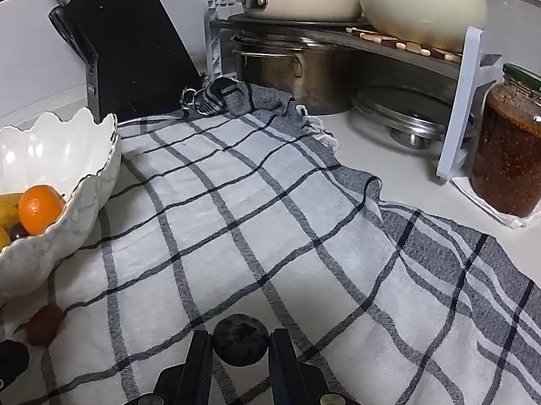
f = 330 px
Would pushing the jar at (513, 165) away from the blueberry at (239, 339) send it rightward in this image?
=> Yes.
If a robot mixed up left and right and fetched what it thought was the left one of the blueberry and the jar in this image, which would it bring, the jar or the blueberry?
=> The jar.
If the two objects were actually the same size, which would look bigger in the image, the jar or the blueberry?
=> The blueberry.
